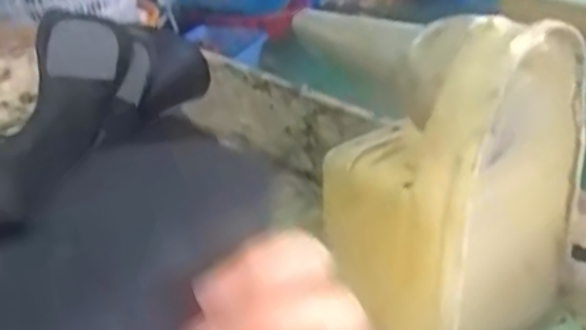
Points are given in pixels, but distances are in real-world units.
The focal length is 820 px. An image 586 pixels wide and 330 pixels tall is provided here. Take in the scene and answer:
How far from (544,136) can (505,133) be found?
3.4cm

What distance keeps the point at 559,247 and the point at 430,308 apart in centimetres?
10.5

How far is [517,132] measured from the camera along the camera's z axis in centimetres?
46.4

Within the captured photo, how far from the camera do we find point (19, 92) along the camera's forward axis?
2.681 ft

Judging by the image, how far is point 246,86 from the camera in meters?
0.795

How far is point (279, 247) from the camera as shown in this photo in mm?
245

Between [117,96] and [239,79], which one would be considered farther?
[239,79]

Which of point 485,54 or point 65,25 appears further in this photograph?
point 65,25

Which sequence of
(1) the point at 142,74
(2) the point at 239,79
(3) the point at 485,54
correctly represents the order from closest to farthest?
(3) the point at 485,54 < (1) the point at 142,74 < (2) the point at 239,79

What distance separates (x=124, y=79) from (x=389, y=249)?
0.619 ft

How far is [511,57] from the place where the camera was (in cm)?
42.1

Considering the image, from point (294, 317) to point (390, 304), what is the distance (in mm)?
288

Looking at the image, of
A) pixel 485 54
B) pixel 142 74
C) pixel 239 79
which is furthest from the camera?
pixel 239 79

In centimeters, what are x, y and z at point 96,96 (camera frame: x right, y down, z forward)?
(-11.9, -4.2, 49.5)

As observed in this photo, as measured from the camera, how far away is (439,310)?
47.9 cm

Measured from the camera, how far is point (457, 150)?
1.460ft

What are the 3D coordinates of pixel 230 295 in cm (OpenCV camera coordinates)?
(-1.8, 3.7, 23.2)

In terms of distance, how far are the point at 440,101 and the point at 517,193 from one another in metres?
0.082

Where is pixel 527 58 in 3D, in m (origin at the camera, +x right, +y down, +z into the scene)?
(0.120, -0.054, 0.442)

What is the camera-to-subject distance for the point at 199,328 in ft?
0.748

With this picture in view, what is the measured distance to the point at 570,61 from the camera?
46.2cm

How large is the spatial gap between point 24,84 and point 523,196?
1.699 ft
